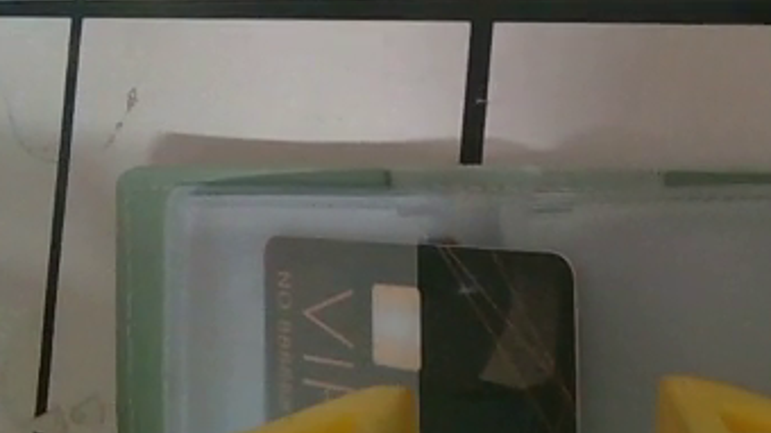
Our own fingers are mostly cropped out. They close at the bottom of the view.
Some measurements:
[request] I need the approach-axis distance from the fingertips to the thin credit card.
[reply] about 29 mm
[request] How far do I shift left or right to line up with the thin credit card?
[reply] 9 mm to the left
